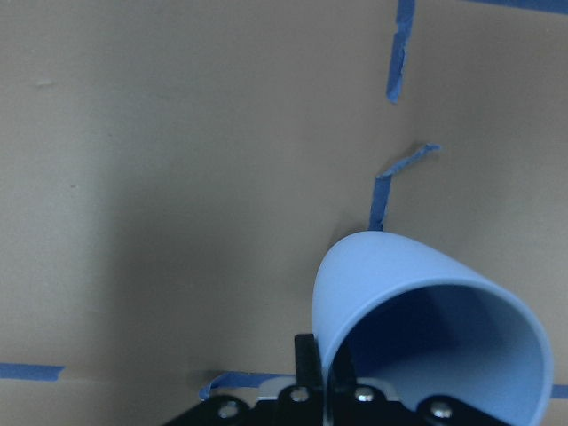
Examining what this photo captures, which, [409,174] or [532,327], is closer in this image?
[532,327]

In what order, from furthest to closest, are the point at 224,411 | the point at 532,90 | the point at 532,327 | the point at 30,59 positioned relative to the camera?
1. the point at 532,90
2. the point at 30,59
3. the point at 532,327
4. the point at 224,411

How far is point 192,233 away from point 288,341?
90 millimetres

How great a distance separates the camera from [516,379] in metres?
0.169

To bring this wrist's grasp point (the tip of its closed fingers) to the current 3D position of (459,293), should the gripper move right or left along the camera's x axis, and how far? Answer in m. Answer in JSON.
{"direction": "right", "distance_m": 0.075}

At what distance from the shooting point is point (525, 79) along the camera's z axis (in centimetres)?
23.9

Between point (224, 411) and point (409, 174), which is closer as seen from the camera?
point (224, 411)

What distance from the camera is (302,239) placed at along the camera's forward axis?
0.247 m

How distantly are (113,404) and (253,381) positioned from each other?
0.089 m

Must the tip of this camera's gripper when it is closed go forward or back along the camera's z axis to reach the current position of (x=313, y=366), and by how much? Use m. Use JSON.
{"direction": "back", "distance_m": 0.028}

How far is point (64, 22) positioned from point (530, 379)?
279mm

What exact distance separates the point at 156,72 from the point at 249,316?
151 mm

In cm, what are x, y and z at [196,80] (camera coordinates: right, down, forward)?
(-5.0, -7.3, 22.7)

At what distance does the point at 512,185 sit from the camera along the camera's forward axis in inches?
9.81

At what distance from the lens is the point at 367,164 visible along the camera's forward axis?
241 millimetres

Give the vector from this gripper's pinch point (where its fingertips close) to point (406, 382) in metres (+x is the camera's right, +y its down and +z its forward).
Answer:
(0.047, 0.026, 0.042)

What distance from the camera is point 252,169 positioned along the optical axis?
23.7 centimetres

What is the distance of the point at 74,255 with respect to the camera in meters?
0.239

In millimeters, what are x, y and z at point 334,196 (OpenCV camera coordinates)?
(27, -9, 243)

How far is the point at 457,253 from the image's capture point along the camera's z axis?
255 millimetres

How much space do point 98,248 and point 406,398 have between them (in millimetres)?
186

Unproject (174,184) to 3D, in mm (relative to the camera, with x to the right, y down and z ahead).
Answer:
(-65, -16, 236)

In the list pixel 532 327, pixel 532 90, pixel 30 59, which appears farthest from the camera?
pixel 532 90

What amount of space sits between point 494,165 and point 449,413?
18.4 centimetres

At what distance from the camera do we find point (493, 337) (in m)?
0.187

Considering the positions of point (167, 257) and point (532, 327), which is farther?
point (167, 257)

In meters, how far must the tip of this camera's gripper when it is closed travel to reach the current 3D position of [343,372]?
0.033
